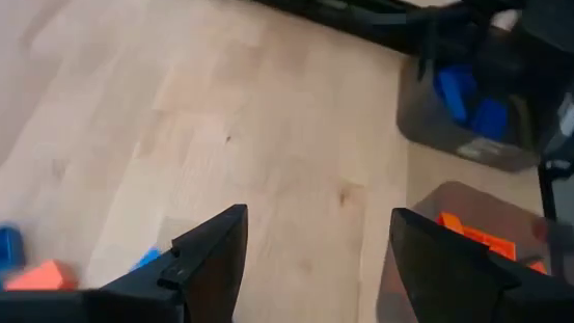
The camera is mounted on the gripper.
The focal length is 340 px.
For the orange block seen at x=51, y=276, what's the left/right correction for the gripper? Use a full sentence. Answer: Centering the tool tip on the orange block seen at x=51, y=276 calls for a sideways translation of 7.1 inches left.
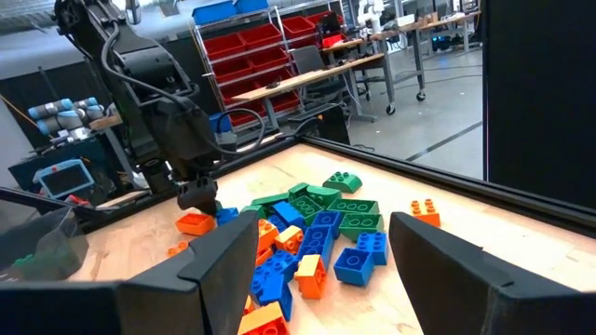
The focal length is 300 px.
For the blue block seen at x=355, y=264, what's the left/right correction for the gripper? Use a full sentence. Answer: Centering the tool tip on the blue block seen at x=355, y=264 calls for a sideways translation of 1.8 inches right.
